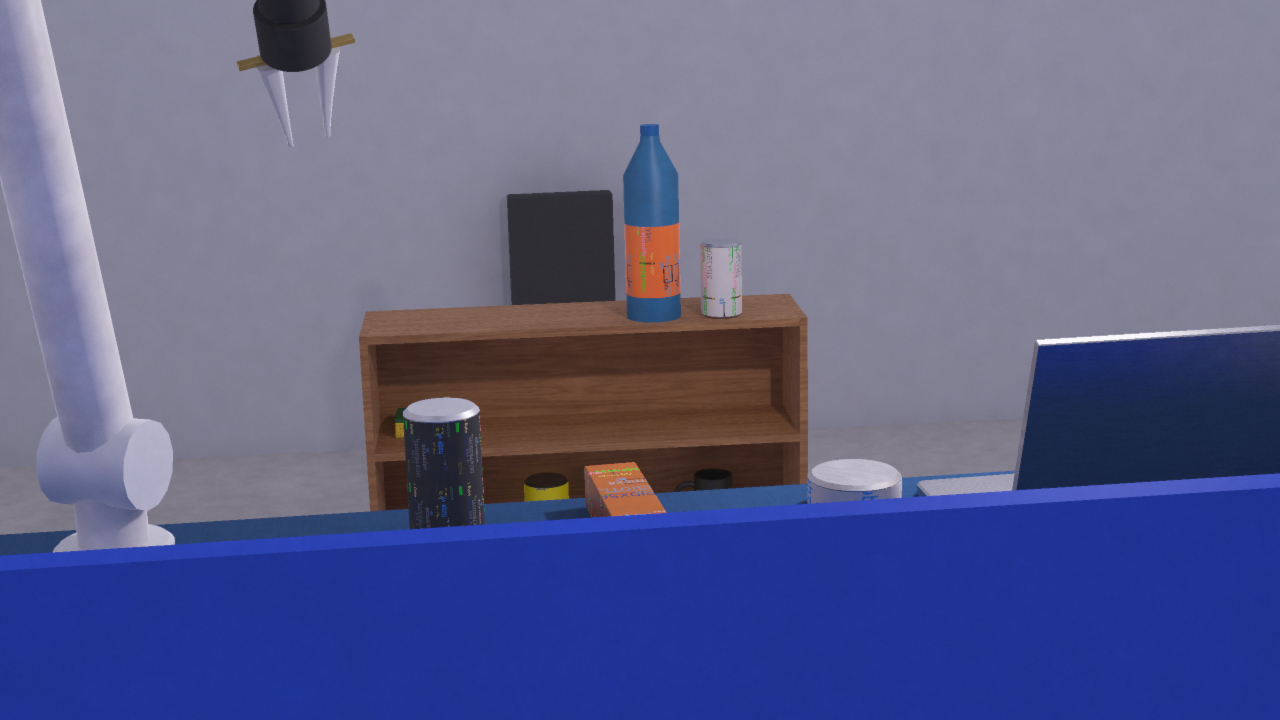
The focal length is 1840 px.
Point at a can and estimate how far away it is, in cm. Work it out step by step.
Pixel: (443, 463)
Endpoints: (406, 464), (481, 460)
Size in pixels = sqrt((481 - 406)**2 + (464 - 460)**2) = 75 px
Physical size ~ 6.4 cm
Depth = focal length * physical size / size in pixels = 1840 * 6.4 / 75 = 157.0 cm
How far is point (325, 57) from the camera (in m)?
1.732
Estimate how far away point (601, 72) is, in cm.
478.1
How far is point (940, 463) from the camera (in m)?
4.742
